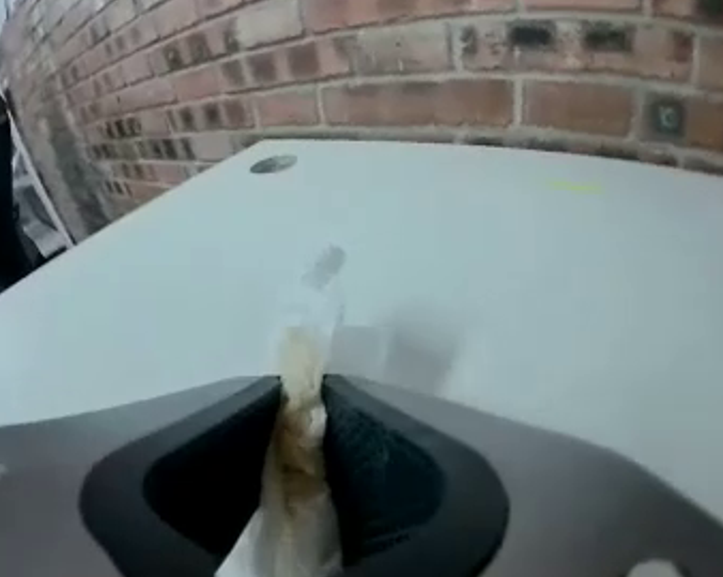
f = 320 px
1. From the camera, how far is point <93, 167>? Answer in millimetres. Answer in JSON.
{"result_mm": 792}
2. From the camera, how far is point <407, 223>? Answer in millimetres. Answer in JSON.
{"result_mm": 227}
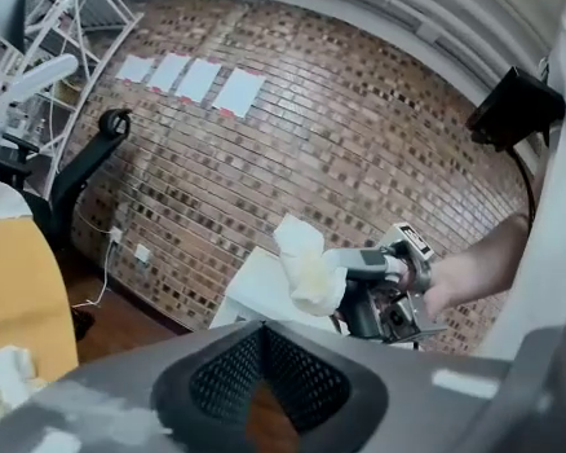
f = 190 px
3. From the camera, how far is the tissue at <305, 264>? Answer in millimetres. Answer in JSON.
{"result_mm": 197}
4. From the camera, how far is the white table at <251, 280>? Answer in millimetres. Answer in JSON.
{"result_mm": 532}
